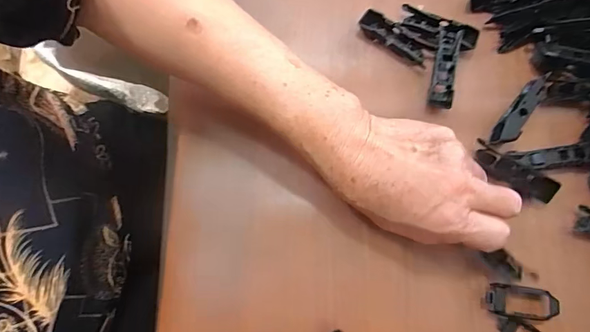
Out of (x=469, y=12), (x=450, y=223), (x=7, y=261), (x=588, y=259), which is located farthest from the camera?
(x=469, y=12)

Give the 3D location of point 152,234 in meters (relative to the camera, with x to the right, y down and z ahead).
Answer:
(-0.179, 0.085, 0.489)

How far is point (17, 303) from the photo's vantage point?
10.39 inches

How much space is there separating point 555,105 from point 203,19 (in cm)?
28.8

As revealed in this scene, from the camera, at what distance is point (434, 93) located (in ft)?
1.05

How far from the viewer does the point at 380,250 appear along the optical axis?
301 millimetres

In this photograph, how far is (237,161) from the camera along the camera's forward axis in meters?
0.31

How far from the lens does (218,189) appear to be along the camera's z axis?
311 mm

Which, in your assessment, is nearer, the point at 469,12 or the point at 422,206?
the point at 422,206

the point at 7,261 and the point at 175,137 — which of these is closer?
the point at 7,261

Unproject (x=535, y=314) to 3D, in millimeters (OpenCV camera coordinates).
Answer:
(174, 107, 282)

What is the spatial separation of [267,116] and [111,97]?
275mm

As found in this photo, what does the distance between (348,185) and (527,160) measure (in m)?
0.15

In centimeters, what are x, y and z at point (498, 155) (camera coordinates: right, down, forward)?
(16.1, -0.8, 30.9)

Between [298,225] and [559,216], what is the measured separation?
0.679ft

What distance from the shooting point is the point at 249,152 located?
315mm

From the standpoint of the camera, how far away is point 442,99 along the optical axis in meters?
0.32

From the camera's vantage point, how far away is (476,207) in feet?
0.81

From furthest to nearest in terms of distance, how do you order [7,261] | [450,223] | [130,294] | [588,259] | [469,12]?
[130,294]
[469,12]
[588,259]
[7,261]
[450,223]

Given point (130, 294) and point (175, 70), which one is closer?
point (175, 70)

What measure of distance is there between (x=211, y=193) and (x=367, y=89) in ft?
0.51

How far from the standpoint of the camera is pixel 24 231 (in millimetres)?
279

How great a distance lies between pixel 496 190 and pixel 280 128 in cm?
14.5
